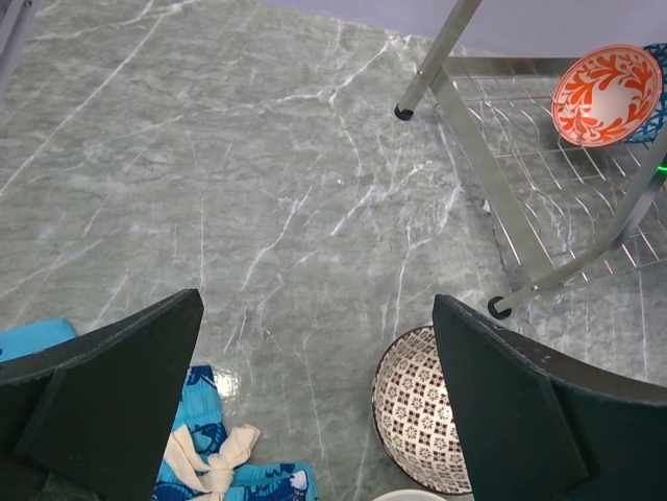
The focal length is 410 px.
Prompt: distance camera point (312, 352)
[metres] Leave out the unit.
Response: 0.348

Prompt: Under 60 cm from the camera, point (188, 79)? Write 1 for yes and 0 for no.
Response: 1

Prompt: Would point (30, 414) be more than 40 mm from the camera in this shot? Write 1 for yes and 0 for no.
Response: 1

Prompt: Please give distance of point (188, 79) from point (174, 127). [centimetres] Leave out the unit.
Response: 6.9

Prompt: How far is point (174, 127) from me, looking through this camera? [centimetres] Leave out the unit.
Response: 41.0

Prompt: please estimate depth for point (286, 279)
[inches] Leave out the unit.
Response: 14.6

